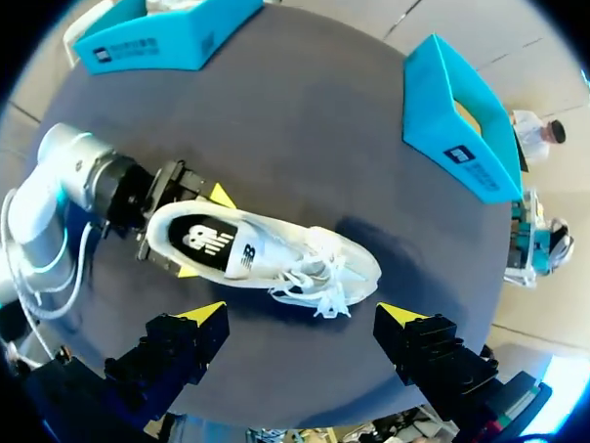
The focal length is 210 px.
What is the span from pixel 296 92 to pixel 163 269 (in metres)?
0.352

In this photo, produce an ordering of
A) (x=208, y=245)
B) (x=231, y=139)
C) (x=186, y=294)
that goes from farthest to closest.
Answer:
(x=231, y=139) > (x=186, y=294) > (x=208, y=245)

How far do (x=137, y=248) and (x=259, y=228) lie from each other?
219mm

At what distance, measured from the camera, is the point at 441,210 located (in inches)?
14.05

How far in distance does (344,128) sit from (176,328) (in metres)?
0.348

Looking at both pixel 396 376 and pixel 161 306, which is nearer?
pixel 161 306

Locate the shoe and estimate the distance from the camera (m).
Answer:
(259, 250), 0.181 m

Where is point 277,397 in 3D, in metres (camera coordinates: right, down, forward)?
(-0.034, 0.314, 0.269)

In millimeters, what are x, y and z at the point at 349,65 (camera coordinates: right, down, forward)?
(110, -334, 332)

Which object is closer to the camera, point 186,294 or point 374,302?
point 186,294

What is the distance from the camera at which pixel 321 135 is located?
309 millimetres

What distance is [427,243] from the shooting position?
0.344 meters

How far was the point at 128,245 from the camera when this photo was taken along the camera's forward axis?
0.238 metres

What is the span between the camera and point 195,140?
0.269 metres

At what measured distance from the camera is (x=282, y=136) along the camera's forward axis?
11.64 inches

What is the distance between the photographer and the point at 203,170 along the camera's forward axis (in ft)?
0.886

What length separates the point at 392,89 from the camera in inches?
13.81

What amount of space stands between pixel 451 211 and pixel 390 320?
1.361ft
